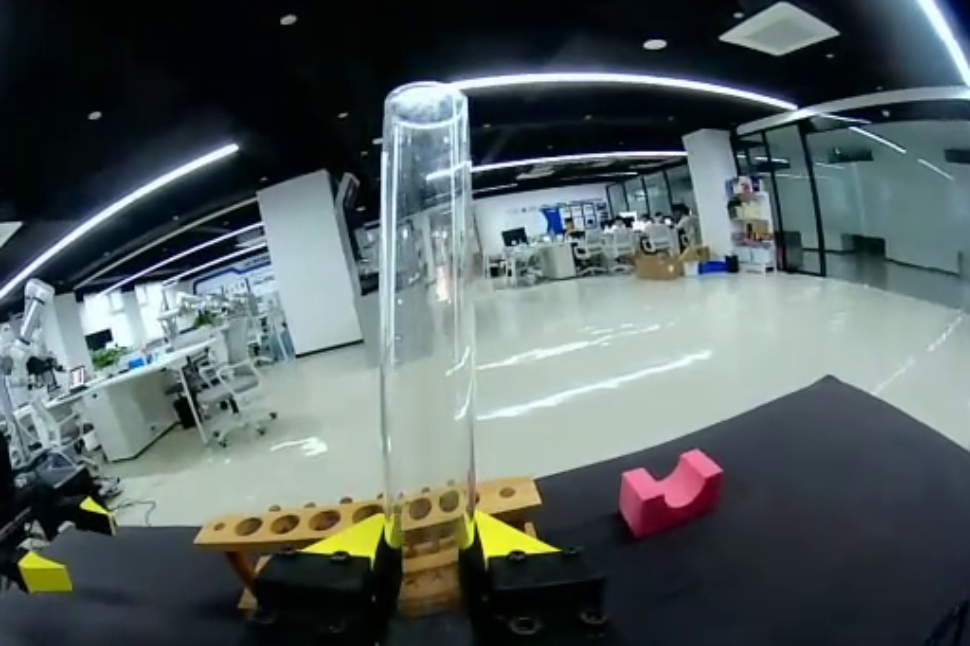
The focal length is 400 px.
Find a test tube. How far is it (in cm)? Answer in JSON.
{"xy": [431, 262], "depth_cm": 9.3}
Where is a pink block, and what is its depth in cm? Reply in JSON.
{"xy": [652, 506], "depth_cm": 25.4}
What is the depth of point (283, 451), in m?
2.508
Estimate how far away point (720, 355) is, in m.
2.545
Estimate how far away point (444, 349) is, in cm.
9.4
